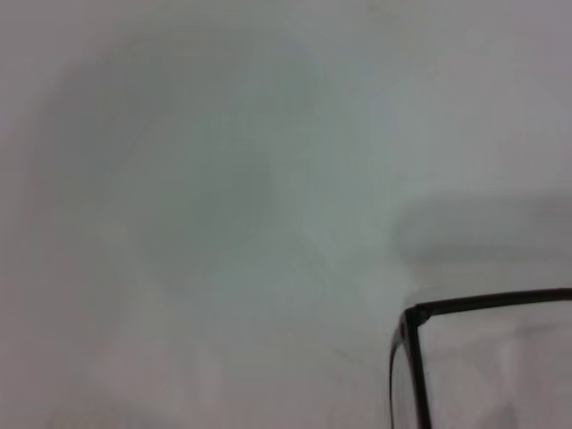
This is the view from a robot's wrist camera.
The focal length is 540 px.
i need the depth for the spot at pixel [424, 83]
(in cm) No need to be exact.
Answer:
29
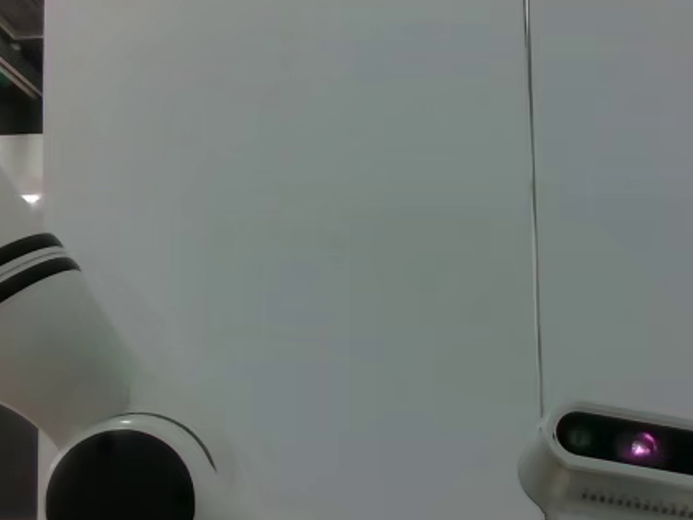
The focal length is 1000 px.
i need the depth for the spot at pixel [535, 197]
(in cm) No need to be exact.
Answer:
73
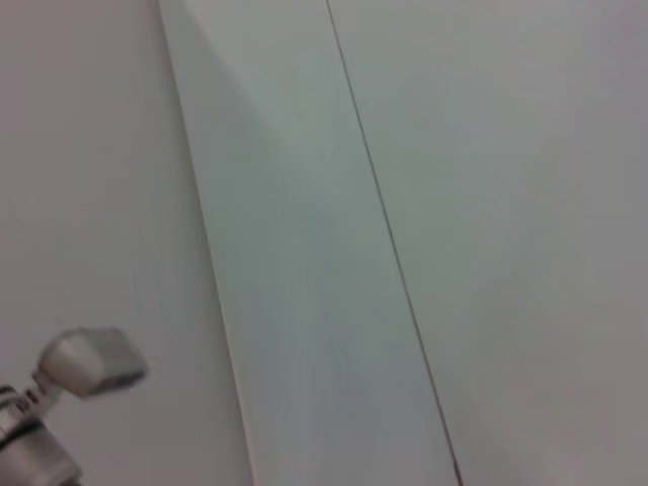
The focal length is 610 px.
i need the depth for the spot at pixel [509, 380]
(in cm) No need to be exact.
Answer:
55
